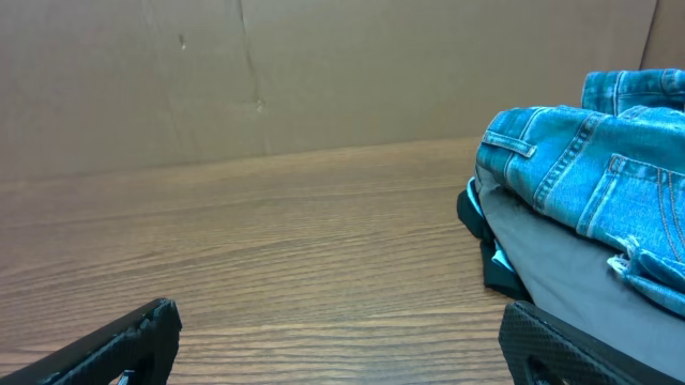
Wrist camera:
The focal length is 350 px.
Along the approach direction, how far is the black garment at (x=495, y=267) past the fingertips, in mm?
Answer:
191 mm
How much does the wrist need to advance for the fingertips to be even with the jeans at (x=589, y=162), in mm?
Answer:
200 mm
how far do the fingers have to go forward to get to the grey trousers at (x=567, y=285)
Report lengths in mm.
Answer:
143 mm
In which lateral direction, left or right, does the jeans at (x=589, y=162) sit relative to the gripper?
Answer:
Right
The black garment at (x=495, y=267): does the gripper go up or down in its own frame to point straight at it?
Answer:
Down
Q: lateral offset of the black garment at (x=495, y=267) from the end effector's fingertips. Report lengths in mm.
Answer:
Right 143 mm
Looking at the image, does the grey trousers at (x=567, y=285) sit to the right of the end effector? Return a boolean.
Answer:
True
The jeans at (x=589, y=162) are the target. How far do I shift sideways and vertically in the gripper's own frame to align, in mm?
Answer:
Right 206 mm and down 26 mm
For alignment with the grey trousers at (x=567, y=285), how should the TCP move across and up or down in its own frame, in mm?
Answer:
Right 177 mm and down 106 mm
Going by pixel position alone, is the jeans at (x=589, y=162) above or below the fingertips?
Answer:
Above
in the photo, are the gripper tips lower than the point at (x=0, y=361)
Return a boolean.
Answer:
False
